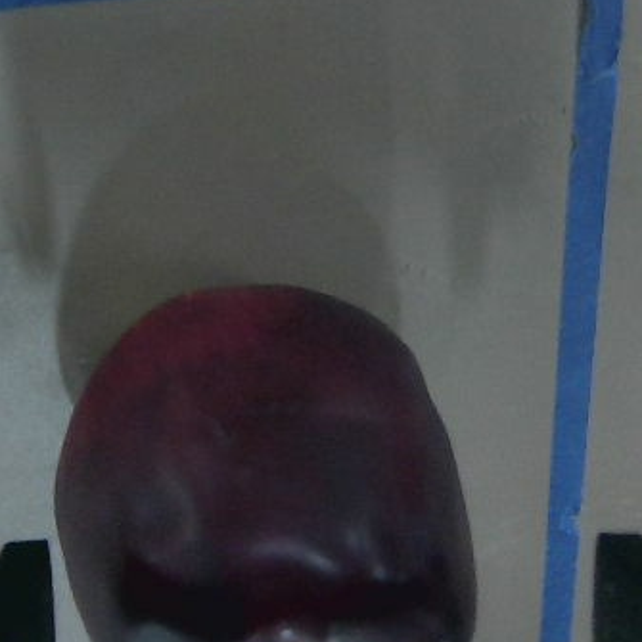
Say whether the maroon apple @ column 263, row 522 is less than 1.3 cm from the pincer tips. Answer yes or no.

No

